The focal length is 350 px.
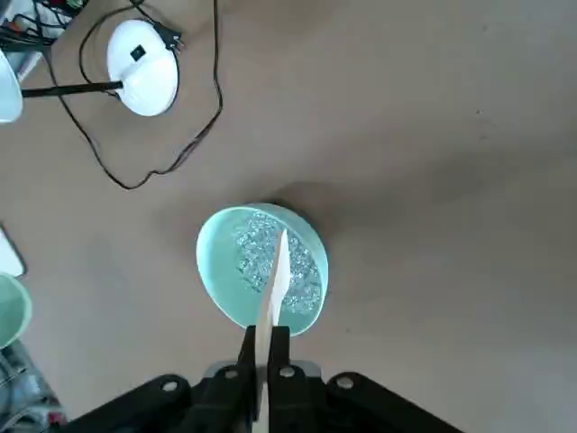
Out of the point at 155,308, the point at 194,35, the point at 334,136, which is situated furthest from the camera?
the point at 155,308

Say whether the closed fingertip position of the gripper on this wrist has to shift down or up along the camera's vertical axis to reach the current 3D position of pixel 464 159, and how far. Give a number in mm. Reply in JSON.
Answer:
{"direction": "up", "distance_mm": 122}

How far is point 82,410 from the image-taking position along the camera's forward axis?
1.187 m

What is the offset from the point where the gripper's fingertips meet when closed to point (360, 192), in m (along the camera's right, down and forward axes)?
(0.103, -0.089, 0.314)

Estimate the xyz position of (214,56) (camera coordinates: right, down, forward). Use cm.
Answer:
(-10.7, -22.8, 49.0)

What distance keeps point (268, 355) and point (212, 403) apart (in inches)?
1.40

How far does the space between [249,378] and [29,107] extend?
0.849 metres

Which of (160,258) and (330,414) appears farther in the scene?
(160,258)

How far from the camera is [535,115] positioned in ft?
1.171

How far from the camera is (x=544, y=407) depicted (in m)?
0.465

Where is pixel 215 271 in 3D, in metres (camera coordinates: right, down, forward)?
(-0.114, 0.081, 0.531)

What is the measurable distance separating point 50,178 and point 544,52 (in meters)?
0.900

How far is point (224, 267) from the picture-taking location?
1.776 ft

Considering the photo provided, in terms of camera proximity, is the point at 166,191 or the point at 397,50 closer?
the point at 397,50

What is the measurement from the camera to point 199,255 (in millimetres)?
508

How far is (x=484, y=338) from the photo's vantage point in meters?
0.466

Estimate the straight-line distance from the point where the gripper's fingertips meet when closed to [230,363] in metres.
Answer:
0.040

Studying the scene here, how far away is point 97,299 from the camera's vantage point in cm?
87.1

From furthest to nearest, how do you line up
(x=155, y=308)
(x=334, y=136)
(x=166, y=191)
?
(x=155, y=308) > (x=166, y=191) > (x=334, y=136)

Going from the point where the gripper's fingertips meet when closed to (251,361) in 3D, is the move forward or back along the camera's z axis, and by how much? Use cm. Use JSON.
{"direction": "back", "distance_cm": 3.5}

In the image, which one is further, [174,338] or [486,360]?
[174,338]

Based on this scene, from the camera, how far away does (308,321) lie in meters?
0.467

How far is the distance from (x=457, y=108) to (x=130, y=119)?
0.513 metres

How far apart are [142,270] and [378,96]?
1.937ft

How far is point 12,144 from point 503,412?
3.548 feet

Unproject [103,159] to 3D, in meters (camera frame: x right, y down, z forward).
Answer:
(-0.361, -0.114, 0.672)

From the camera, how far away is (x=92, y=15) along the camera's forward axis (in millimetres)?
555
